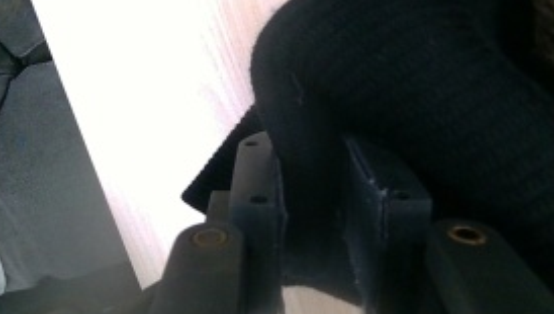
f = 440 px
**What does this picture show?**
A dark gripper has its jaws on either side of a fold of black ribbed fabric over a pale wooden surface, with something grey and cushioned off to the left.

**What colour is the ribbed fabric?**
Black

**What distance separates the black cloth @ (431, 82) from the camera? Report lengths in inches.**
The camera's distance to the black cloth @ (431, 82) comes out to 3.5in.

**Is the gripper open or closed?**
The gripper is partly open, with a gap between its jaws.

